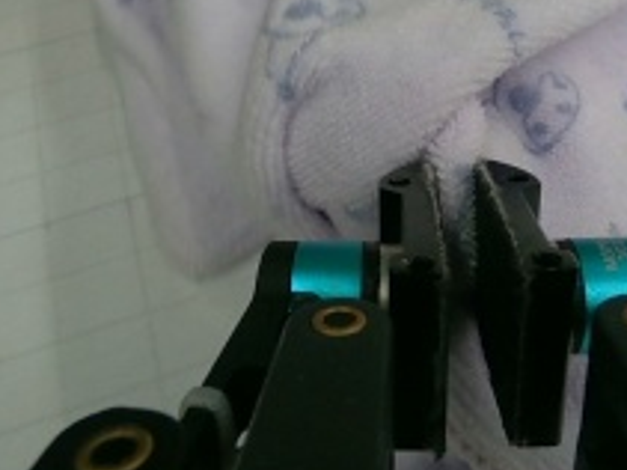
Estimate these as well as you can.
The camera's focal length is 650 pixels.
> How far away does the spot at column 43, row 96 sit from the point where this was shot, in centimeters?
22.8 centimeters.
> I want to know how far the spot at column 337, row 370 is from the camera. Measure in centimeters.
6.4 centimeters.
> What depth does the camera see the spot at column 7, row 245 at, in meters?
0.199 meters.
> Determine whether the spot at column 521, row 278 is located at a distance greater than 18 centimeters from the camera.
No.
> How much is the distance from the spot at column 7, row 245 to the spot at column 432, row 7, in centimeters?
14.2 centimeters.
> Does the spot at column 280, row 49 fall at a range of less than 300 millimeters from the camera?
Yes.
